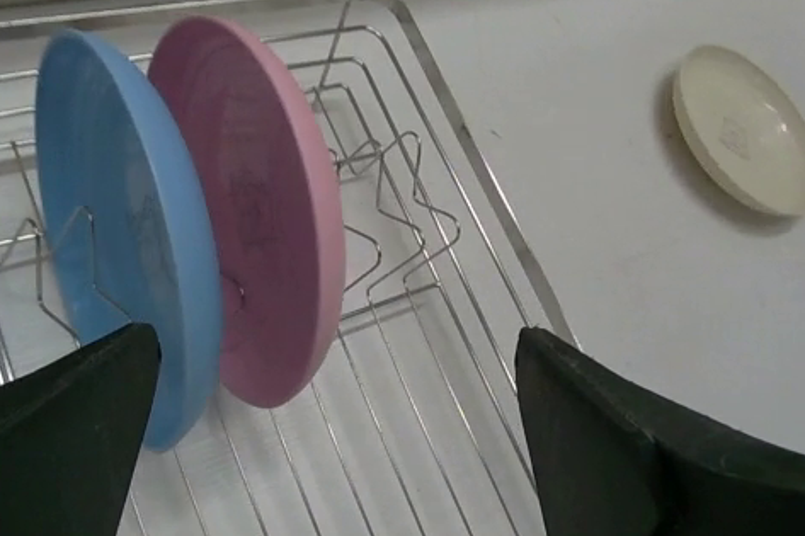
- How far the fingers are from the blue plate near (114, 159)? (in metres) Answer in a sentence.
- I'd put it at 0.22 m.
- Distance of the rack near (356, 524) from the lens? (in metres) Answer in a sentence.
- I'd estimate 0.42 m.
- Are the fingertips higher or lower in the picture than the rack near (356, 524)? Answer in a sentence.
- In the picture, the fingertips appear higher than the rack near (356, 524).
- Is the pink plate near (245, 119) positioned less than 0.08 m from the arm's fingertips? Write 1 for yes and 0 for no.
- 0
